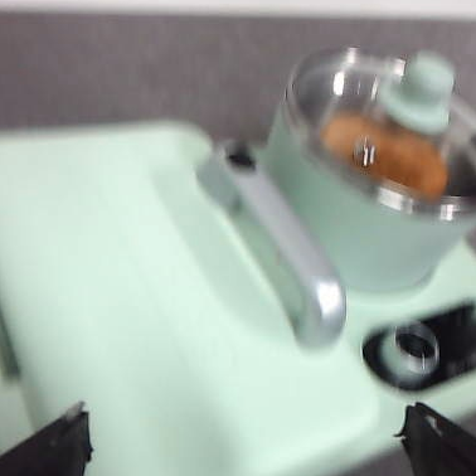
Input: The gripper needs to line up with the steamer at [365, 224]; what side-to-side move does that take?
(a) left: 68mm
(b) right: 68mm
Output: (b) right: 68mm
